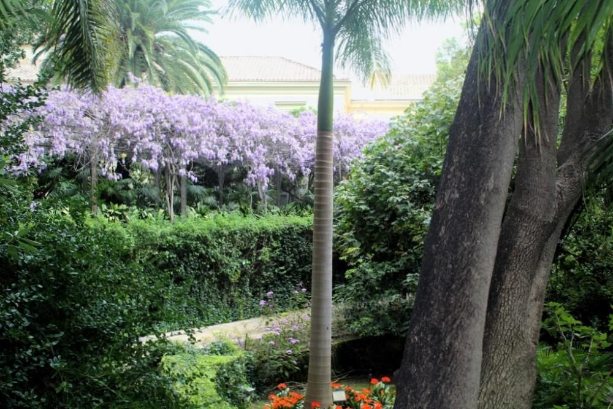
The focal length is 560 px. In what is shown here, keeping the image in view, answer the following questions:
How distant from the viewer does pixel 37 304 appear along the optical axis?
2.71m

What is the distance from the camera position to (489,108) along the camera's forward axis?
332cm

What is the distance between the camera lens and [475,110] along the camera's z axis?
338cm

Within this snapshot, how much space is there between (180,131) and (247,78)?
1405 cm

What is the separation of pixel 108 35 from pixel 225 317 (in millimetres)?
5576

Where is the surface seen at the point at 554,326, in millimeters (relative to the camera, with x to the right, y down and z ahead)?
(2398, 1177, 5379)

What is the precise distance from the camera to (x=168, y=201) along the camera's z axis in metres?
15.7

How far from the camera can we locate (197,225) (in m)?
11.2

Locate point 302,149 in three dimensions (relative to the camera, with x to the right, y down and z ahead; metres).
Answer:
(-0.14, -1.90, 19.25)

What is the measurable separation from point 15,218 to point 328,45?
4544mm

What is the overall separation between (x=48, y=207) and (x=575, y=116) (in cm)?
375

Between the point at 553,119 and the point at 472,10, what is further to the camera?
the point at 553,119

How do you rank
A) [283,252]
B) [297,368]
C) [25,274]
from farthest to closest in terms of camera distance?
[283,252]
[297,368]
[25,274]

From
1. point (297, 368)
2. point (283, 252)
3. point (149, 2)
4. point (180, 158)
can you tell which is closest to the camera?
point (297, 368)

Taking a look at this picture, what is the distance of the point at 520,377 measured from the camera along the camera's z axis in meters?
3.67

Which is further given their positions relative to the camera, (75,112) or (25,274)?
(75,112)

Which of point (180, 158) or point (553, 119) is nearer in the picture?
point (553, 119)

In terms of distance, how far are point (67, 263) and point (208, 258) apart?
824 cm

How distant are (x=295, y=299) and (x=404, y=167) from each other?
461 centimetres

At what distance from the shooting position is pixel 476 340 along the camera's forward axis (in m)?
3.27

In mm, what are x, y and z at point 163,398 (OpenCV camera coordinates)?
(-757, 1031, 2955)

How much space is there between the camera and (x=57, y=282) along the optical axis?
2.84 meters

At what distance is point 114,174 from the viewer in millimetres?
15148
